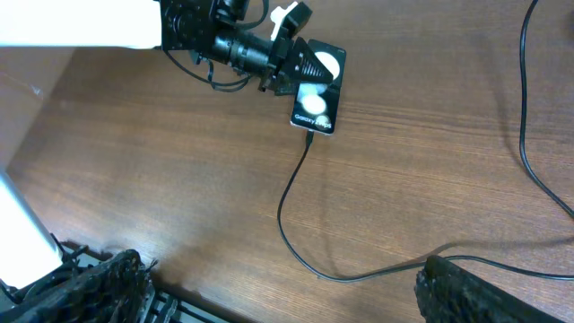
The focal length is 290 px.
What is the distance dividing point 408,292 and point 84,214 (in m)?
0.618

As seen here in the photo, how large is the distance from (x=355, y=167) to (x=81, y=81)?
0.804 metres

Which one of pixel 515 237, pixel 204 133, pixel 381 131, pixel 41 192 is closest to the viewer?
pixel 515 237

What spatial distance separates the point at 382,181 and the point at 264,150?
0.200m

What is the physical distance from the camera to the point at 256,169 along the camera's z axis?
0.489m

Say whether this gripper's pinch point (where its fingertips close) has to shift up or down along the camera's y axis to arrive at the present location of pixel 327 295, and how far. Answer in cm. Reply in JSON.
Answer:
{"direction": "down", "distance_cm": 14.1}

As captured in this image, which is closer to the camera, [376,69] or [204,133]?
[376,69]

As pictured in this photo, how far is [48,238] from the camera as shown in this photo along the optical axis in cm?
34.6

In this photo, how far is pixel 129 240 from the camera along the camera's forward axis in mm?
530

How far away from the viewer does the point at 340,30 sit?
0.537m

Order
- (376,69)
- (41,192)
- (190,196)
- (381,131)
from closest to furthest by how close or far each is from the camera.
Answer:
1. (381,131)
2. (376,69)
3. (190,196)
4. (41,192)

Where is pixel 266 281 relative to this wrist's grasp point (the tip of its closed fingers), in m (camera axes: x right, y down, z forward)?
(-0.025, 0.136, 0.317)

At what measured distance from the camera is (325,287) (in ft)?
1.252

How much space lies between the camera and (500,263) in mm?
326

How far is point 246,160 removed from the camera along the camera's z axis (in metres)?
0.503

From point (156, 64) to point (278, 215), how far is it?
1.683ft

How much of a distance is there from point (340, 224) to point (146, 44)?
1.076 feet

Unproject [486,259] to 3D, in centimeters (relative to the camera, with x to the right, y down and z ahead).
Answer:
(23.2, 11.4, 33.1)

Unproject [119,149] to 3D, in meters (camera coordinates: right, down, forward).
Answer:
(-0.362, -0.025, 0.636)

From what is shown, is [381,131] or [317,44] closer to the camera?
[381,131]

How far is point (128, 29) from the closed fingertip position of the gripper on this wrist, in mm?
314

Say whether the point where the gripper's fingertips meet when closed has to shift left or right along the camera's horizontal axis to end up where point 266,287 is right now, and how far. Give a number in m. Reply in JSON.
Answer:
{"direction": "left", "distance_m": 0.025}

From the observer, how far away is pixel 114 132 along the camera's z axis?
66.5 centimetres

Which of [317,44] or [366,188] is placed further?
[317,44]

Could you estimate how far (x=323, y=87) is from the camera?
1.586 feet

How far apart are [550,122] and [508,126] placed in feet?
0.143

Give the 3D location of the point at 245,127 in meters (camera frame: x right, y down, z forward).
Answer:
(-0.071, -0.059, 0.531)
